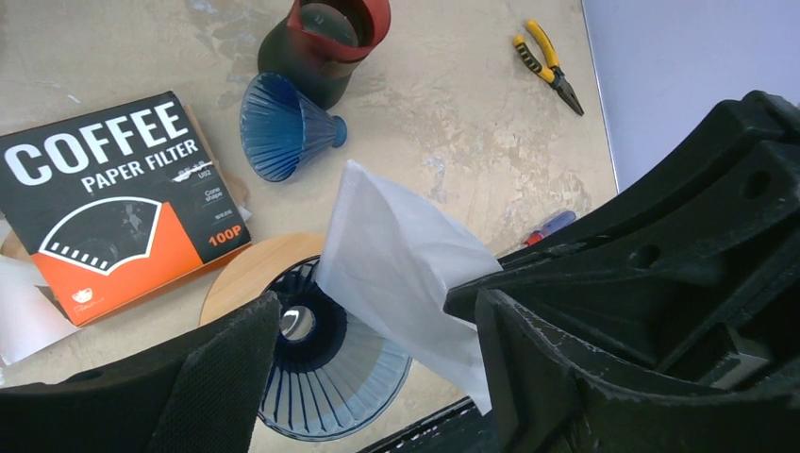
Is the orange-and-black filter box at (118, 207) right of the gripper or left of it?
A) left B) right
A)
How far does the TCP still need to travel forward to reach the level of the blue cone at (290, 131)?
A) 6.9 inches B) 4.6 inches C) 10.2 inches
C)
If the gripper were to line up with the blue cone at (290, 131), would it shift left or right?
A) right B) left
B)
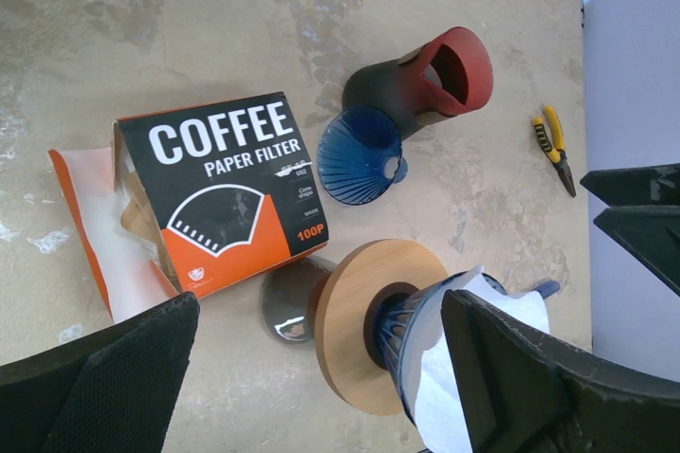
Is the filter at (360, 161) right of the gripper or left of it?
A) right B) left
A)
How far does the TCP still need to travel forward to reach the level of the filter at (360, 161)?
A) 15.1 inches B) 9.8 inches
B)
